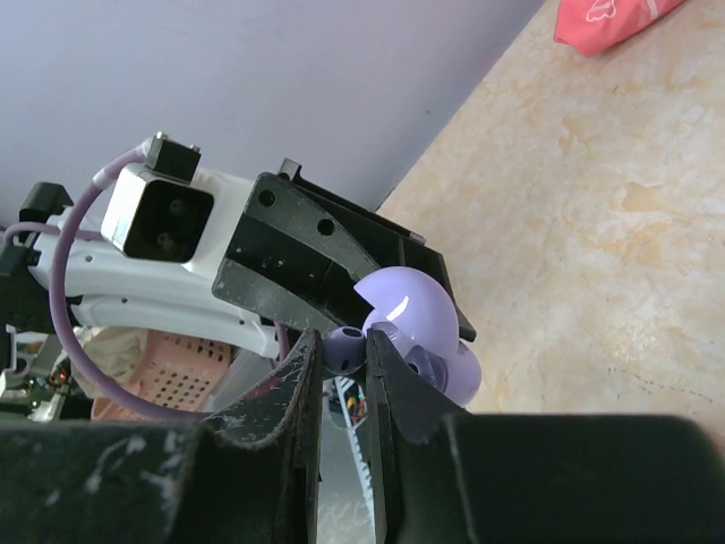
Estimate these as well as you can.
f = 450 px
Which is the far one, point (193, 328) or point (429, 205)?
point (429, 205)
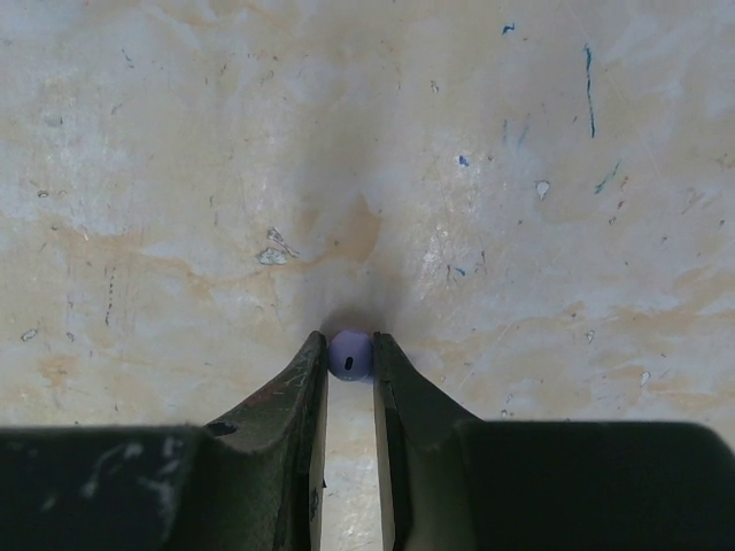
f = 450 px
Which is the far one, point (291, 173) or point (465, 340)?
point (465, 340)
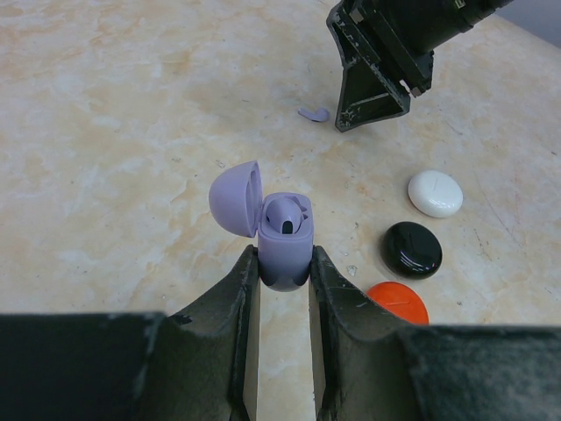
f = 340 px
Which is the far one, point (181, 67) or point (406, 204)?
point (181, 67)
